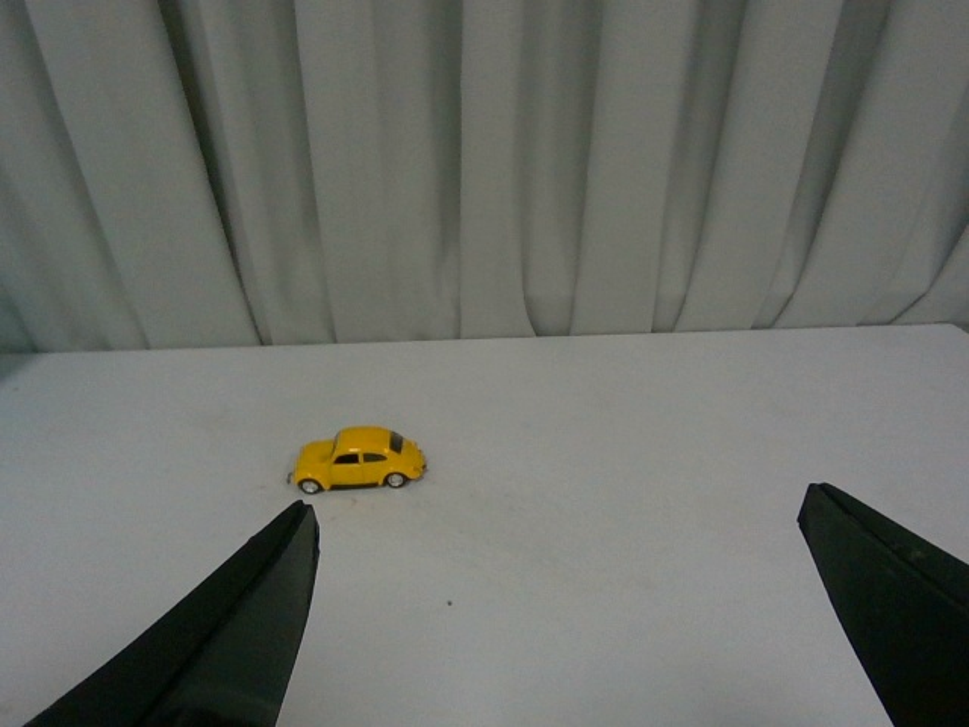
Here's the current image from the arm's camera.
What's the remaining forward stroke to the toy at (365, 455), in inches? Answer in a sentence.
I'd say 11.4 inches.

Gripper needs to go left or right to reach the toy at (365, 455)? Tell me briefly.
Left, judging by the image.

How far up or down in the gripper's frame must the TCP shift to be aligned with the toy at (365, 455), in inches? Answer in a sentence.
Move the gripper 8.5 inches down.

